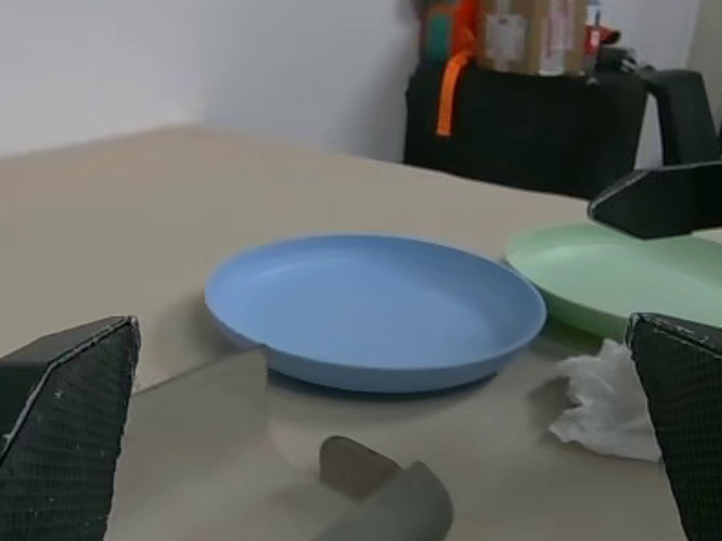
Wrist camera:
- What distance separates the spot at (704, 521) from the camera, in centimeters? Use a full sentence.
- Along the camera's viewing axis, the spot at (704, 521) is 8.5 cm out.
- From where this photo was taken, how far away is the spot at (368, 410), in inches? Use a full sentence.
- From the lens, the spot at (368, 410) is about 13.2 in away.
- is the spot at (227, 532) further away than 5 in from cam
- yes
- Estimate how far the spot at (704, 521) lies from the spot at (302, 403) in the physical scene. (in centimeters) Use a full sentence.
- The actual distance between the spot at (302, 403) and the spot at (704, 521) is close to 26.3 cm.
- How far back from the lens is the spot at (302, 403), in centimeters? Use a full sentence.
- The z-distance from the camera to the spot at (302, 403) is 33.7 cm.
